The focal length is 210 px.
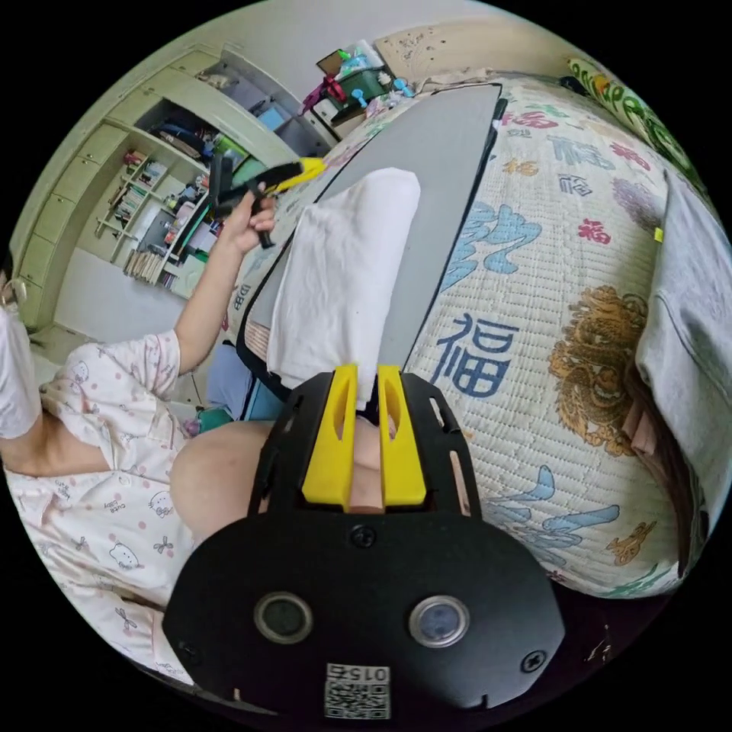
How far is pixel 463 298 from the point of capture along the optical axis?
0.871 ft

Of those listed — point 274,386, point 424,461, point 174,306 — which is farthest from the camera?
point 174,306

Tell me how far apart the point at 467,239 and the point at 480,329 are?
154 millimetres

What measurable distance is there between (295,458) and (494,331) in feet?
0.87

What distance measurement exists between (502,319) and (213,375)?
4.455 feet

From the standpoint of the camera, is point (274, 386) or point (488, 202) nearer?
point (488, 202)

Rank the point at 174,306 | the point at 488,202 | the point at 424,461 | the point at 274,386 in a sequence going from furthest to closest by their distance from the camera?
the point at 174,306 > the point at 274,386 > the point at 488,202 > the point at 424,461

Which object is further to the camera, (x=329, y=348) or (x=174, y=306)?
(x=174, y=306)

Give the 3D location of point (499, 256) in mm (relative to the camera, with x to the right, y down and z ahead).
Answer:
(198, -169, 247)

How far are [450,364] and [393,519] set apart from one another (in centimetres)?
23.6

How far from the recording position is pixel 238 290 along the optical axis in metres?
0.76

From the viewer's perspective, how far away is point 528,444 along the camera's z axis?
0.18m

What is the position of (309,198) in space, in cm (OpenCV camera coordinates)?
(-21.5, -70.7, 68.5)

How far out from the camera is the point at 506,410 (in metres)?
0.20

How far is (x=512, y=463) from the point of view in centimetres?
19.0

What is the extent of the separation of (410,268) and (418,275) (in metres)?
0.02

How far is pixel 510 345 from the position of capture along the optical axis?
0.729ft

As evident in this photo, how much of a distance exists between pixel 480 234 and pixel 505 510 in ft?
1.28

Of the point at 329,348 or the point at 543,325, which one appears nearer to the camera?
the point at 543,325

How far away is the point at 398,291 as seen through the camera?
298mm

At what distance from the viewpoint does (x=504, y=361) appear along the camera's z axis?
22.1 centimetres

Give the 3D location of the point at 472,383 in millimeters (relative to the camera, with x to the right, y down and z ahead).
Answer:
(129, 11, 234)

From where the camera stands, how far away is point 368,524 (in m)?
0.05
